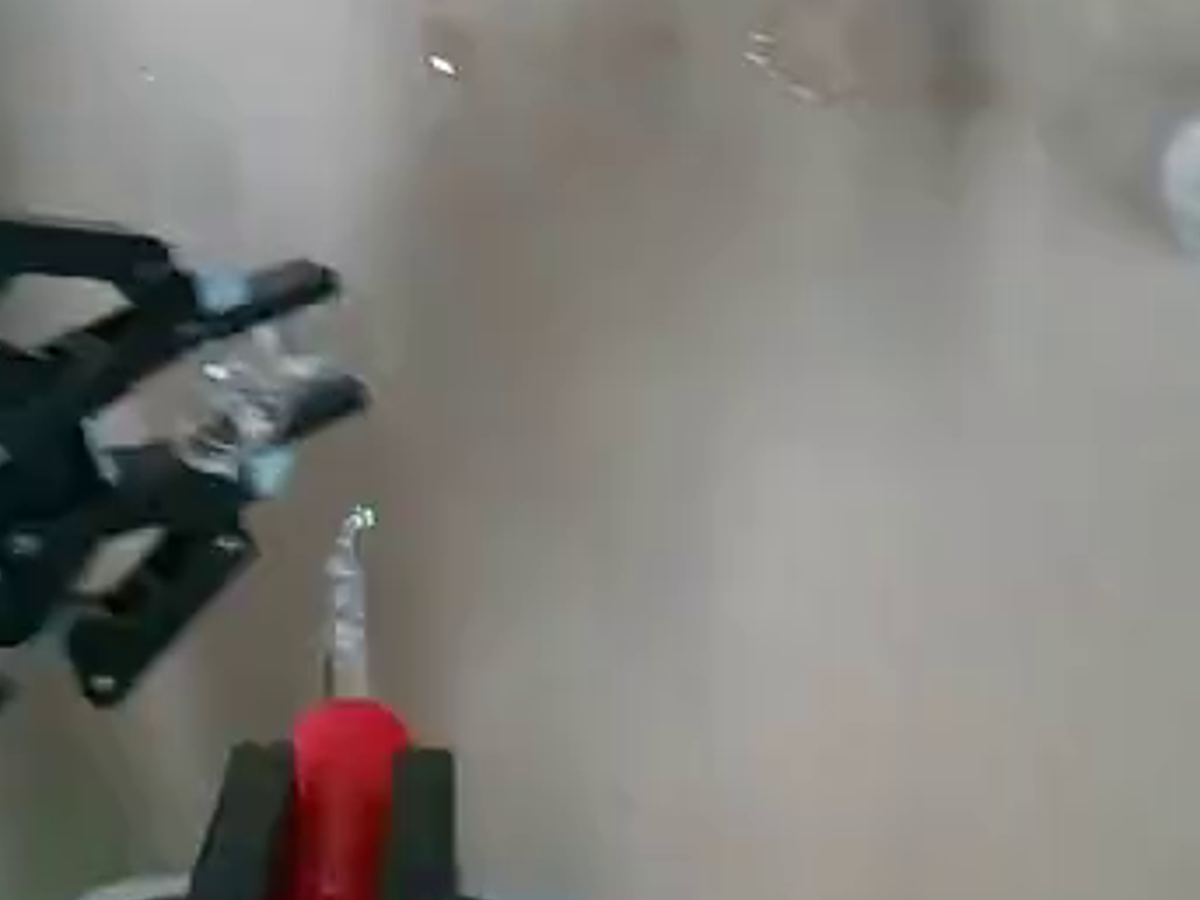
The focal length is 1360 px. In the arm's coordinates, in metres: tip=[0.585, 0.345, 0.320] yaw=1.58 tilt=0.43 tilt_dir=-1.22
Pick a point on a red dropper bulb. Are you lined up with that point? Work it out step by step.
Red dropper bulb: pixel (330, 842)
Where the gripper would land: (786, 274)
Gap right in the image ≈ 0.004 m
Gap up in the image ≈ 0.005 m, after correcting for the viewing angle (in raw pixels, the point is below the landing spot)
Image right, in the arm's axes = (cos(yaw), sin(yaw)) = (cos(1.58), sin(1.58)) = (-0.009, 1.000)
Image up, in the arm's axes = (-sin(yaw), cos(yaw)) = (-1.000, -0.009)
Move = gap right * image right + gap up * image up = 0.004 * (-0.009, 1.000) + 0.005 * (-1.000, -0.009) = (-0.005, 0.004) m
New position = tip + move = (0.585, 0.345) + (-0.005, 0.004) = (0.580, 0.349) m
Length of the move = sqrt((-0.005)^2 + 0.004^2) = 0.006 m
Lined up (within 0.02 m)? 0.006 < 0.02, so yes
